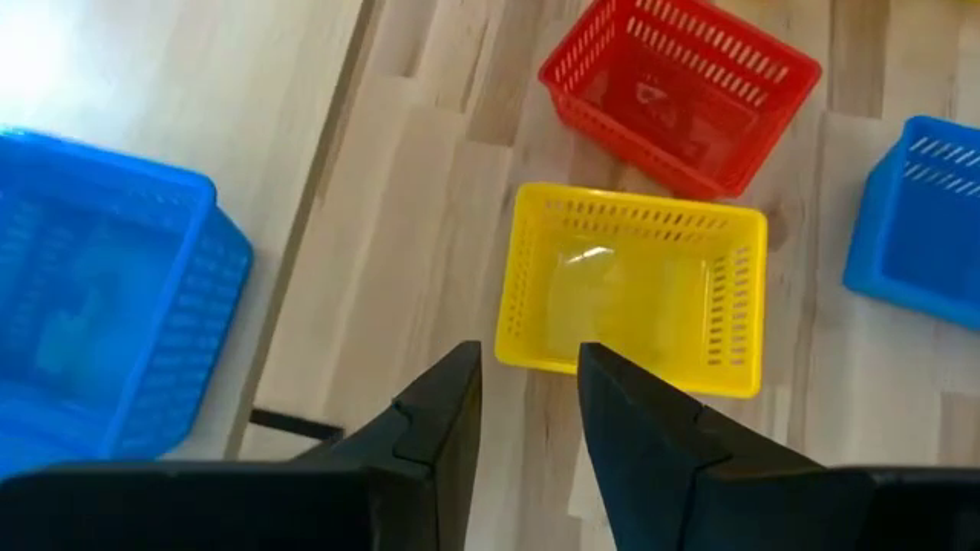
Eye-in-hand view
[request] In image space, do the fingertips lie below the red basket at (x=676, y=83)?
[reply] yes
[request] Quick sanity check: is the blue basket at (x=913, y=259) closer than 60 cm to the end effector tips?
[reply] yes
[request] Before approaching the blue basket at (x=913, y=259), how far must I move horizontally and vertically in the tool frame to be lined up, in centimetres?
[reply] right by 28.3 and down by 4.8
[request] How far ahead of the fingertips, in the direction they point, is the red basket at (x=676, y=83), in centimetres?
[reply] 32.0
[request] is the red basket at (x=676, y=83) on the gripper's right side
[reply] yes
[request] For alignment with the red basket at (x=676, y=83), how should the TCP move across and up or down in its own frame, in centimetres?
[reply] right by 13.1 and up by 6.8
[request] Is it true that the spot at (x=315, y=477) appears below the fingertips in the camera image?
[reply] yes
